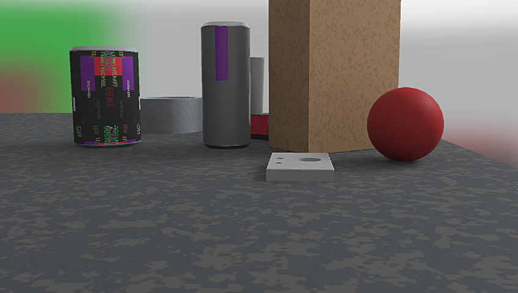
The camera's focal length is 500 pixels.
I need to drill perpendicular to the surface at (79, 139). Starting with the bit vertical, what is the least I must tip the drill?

90°.

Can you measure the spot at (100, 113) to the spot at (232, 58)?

15.3 centimetres.

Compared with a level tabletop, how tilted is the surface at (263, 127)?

90°.

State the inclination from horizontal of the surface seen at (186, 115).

90°.

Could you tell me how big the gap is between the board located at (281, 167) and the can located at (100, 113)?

18.8 centimetres.

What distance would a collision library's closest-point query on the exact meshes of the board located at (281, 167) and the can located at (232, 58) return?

9.3 centimetres.

